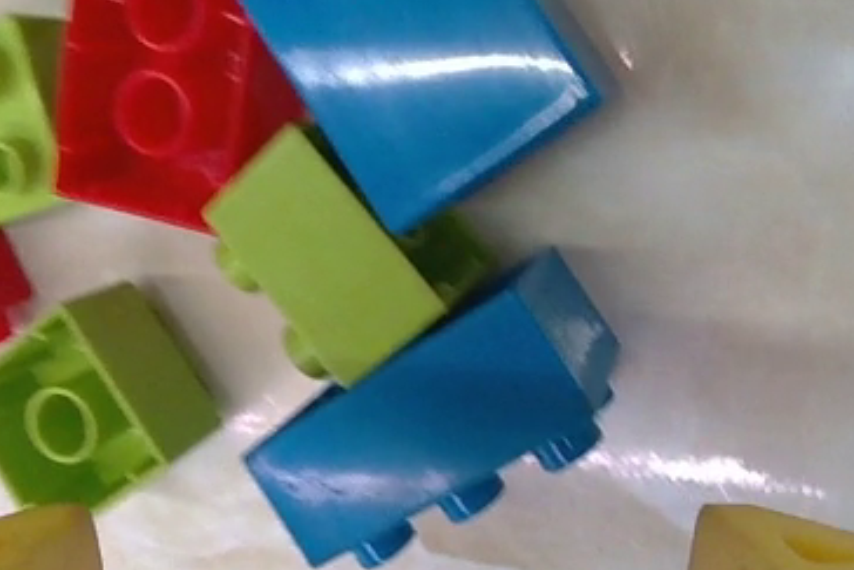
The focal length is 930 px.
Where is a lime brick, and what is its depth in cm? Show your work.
Location: (95, 402)
Opposite edges: (35, 327), (138, 481)
Span in the image = √((138 - 35)² + (481 - 327)²) = 185 px
True span ≈ 3.1 cm
Distance from the camera = focal length × true span / span in the image = 930 × 3.1 / 185 = 15.6 cm
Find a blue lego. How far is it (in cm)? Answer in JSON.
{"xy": [439, 62], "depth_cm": 11.3}
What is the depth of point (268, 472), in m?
0.129
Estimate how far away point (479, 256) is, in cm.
13.7
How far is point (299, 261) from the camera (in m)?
0.124
